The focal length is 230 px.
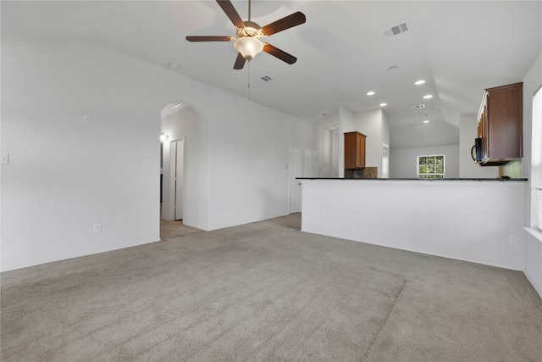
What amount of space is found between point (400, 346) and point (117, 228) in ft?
13.2

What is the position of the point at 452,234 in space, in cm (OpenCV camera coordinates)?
(271, 79, 348)

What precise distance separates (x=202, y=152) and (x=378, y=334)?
4.57m

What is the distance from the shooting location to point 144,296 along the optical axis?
89.5 inches

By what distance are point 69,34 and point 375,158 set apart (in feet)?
23.0

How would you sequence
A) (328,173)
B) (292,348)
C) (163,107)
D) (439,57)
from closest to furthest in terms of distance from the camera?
1. (292,348)
2. (439,57)
3. (163,107)
4. (328,173)

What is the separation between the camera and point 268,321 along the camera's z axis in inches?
74.0

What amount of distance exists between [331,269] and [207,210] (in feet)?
9.92

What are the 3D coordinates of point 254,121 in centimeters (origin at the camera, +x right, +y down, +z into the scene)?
(-44, -158, 622)

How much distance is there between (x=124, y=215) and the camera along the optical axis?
3.85 m

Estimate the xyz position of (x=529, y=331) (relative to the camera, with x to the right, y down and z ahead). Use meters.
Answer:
(1.97, 1.14, 1.78)

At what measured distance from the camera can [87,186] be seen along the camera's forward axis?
3.48 metres

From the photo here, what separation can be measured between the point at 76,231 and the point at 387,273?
4.29m

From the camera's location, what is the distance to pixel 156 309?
2.04m

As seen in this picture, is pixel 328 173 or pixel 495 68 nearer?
pixel 495 68

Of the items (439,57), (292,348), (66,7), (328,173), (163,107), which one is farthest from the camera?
(328,173)

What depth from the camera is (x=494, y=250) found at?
3.17 metres

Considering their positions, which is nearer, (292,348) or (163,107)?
(292,348)

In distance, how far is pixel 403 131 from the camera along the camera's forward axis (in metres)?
10.1

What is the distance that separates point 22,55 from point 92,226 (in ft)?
7.89

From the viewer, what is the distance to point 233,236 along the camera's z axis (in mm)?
4645

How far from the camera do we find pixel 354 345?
162cm

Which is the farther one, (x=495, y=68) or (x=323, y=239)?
(x=323, y=239)
